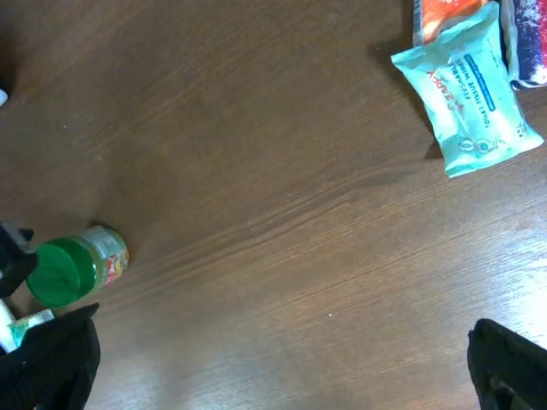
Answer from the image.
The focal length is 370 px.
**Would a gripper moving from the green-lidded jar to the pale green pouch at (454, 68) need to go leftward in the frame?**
no

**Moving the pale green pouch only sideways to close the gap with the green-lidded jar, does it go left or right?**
left

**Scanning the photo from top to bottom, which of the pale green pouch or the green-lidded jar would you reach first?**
the pale green pouch

